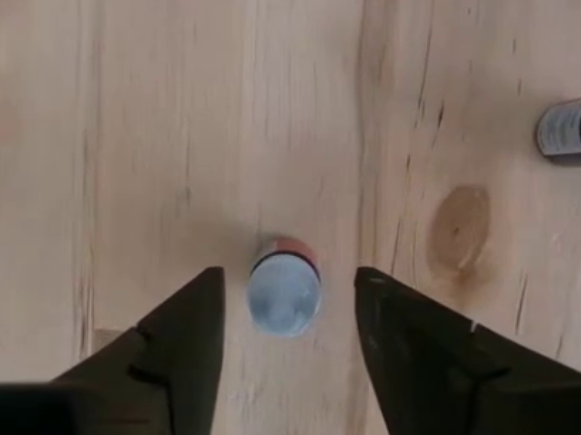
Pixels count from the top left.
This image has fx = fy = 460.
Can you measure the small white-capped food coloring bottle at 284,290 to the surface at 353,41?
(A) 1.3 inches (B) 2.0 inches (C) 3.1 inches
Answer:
(C)
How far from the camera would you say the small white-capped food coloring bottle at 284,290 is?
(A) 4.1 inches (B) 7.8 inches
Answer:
(A)
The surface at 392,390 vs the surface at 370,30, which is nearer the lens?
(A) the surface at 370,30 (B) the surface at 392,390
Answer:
(B)
